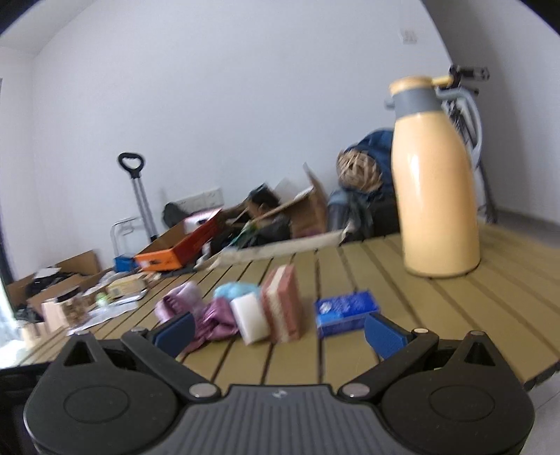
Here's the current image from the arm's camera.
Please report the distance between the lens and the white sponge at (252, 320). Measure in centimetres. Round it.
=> About 30 centimetres from the camera.
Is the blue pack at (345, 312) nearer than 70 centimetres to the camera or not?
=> yes
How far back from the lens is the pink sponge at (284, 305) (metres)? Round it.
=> Estimated at 0.30 metres.
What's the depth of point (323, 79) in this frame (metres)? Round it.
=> The depth is 1.06 metres.
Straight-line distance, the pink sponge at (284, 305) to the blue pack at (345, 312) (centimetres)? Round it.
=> approx 7 centimetres
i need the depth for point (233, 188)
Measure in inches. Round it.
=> It's roughly 49 inches from the lens.
